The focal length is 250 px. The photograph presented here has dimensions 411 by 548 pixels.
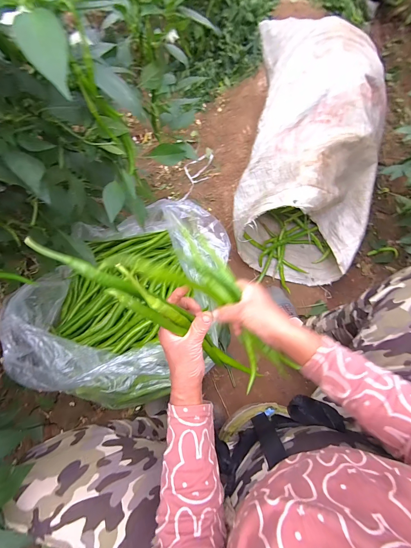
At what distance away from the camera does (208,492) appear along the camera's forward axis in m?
0.307

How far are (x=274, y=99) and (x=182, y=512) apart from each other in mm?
1020

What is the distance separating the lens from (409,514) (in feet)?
0.627

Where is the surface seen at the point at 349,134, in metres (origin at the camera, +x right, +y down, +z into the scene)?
(0.397, -0.386, 0.699)

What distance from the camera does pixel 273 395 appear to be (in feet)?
2.315

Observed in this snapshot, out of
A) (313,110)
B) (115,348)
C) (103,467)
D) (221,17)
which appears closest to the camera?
(103,467)

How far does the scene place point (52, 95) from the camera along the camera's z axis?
0.982ft

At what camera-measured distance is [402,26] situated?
161.9cm

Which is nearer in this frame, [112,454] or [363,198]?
[112,454]

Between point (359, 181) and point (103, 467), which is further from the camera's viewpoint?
point (359, 181)

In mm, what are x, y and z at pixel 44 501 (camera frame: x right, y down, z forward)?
(-206, 292, 327)

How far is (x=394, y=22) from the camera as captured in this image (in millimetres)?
1664

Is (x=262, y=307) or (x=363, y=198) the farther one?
(x=363, y=198)

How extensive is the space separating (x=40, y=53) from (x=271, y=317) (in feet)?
1.060

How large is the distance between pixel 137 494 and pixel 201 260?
1.420 ft

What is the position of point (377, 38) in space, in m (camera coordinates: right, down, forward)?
(1.046, -1.432, 1.543)

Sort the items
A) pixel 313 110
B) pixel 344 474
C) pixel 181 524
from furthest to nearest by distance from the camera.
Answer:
pixel 313 110 → pixel 181 524 → pixel 344 474

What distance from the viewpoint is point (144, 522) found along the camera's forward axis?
34.8cm

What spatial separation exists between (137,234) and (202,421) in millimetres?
519

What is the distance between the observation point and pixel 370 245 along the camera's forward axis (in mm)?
945

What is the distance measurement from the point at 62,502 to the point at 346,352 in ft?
1.371

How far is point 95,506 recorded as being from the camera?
1.106ft

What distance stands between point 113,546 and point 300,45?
1230mm
